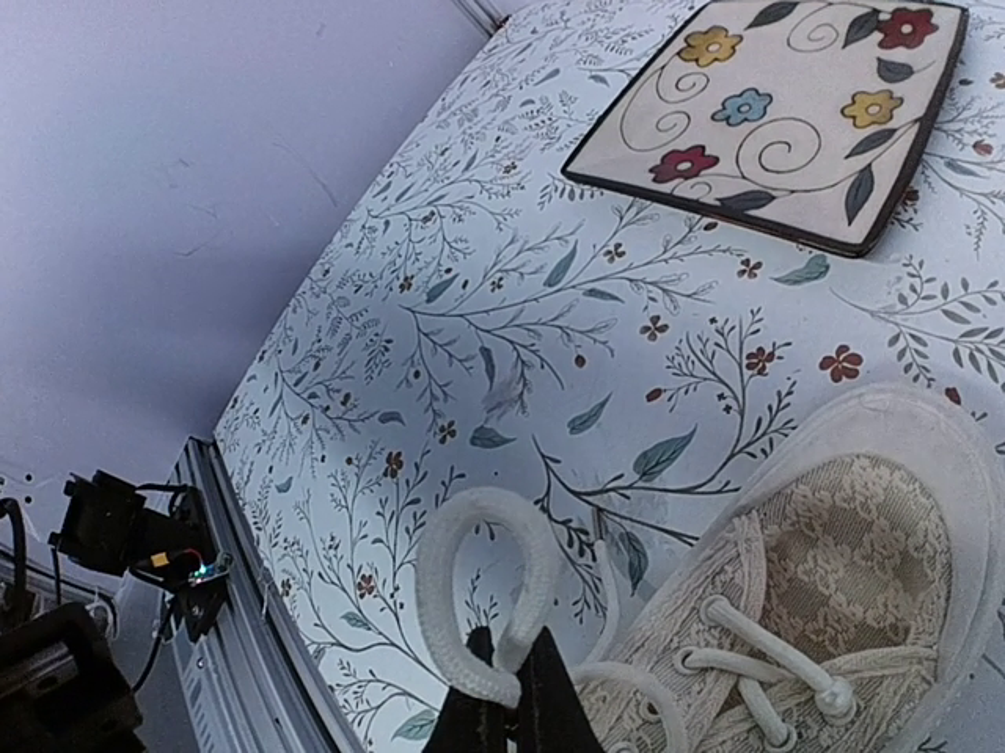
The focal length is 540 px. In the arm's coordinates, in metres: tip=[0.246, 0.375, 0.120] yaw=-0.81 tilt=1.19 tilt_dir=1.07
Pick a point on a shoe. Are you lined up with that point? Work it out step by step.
Shoe: at (825, 623)
Where the gripper would land if lowered vertically: (637, 661)
Gap right in the image ≈ 0.049 m
Gap up in the image ≈ 0.000 m
Image right, in the arm's axes = (cos(yaw), sin(yaw)) = (cos(-0.81), sin(-0.81)) = (0.689, -0.724)
Image up, in the arm's axes = (-sin(yaw), cos(yaw)) = (0.724, 0.689)
Move = gap right × image right + gap up × image up = 0.049 × (0.689, -0.724) + 0.000 × (0.724, 0.689) = (0.034, -0.035) m
Target = tip + move = (0.246, 0.375) + (0.034, -0.035) = (0.280, 0.340) m
Distance to move = √(0.034² + (-0.035)²) = 0.049 m
Lined up (within 0.02 m)? 0.049 ≥ 0.02, so no
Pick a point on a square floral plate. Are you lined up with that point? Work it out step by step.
Square floral plate: at (779, 118)
Where the gripper would land if lowered vertically: (637, 661)
Gap right in the image ≈ 0.117 m
Gap up in the image ≈ 0.242 m
Image right, in the arm's axes = (cos(yaw), sin(yaw)) = (cos(-0.81), sin(-0.81)) = (0.689, -0.724)
Image up, in the arm's axes = (-sin(yaw), cos(yaw)) = (0.724, 0.689)
Move = gap right × image right + gap up × image up = 0.117 × (0.689, -0.724) + 0.242 × (0.724, 0.689) = (0.256, 0.082) m
Target = tip + move = (0.246, 0.375) + (0.256, 0.082) = (0.502, 0.457) m
Distance to move = √(0.256² + 0.082²) = 0.269 m
Lined up (within 0.02 m)? 0.269 ≥ 0.02, so no
